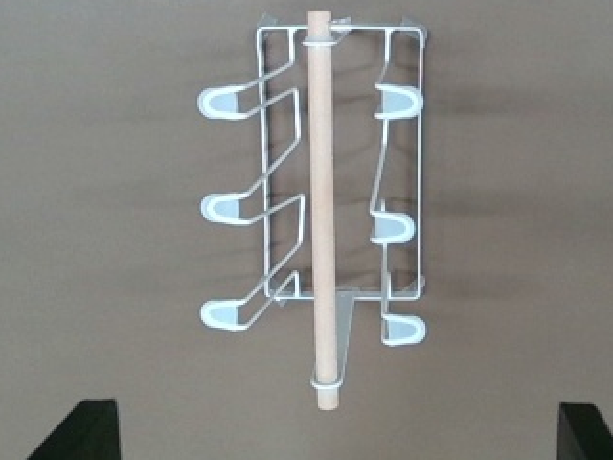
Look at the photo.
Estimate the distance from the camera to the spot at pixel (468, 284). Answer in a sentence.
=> From where the picture was taken, the spot at pixel (468, 284) is about 24.9 inches away.
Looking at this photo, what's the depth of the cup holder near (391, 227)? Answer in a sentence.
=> By my estimate, the cup holder near (391, 227) is 18.2 inches from the camera.
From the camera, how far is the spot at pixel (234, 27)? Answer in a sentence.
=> Seen from the camera, the spot at pixel (234, 27) lies at a depth of 23.4 inches.
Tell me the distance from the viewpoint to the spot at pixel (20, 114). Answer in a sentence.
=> The camera is separated from the spot at pixel (20, 114) by 25.2 inches.
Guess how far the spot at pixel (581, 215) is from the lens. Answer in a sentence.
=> Relative to the camera, the spot at pixel (581, 215) sits at a depth of 23.7 inches.
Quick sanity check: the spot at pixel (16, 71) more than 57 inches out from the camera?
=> No
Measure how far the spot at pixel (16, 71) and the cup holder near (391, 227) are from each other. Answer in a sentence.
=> A string stretched from the spot at pixel (16, 71) to the cup holder near (391, 227) would measure 14.2 inches.
